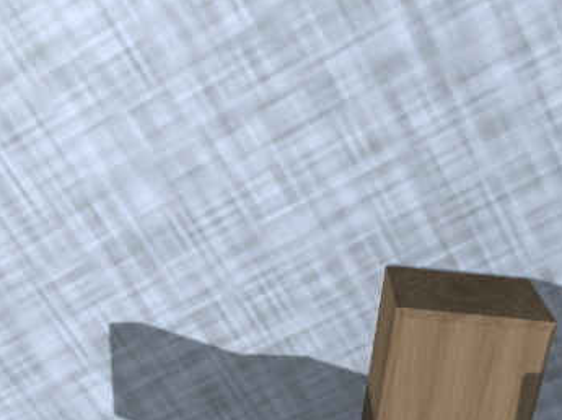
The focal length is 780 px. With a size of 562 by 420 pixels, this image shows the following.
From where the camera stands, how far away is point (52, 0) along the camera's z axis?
0.14 m

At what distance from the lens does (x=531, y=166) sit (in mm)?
148

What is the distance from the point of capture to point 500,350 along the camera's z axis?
0.14m

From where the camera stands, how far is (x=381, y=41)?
5.53 inches

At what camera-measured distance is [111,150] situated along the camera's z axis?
14.8 centimetres

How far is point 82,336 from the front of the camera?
16.2 cm

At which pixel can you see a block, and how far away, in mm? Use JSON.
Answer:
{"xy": [442, 394], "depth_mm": 141}

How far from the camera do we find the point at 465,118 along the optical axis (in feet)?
0.47

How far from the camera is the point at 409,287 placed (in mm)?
145
